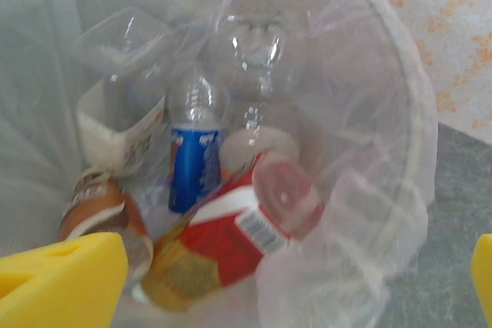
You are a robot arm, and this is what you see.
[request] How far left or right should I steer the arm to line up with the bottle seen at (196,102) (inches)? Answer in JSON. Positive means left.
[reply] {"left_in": 3.5}
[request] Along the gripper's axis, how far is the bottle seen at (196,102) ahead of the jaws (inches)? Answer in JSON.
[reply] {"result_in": 8.8}
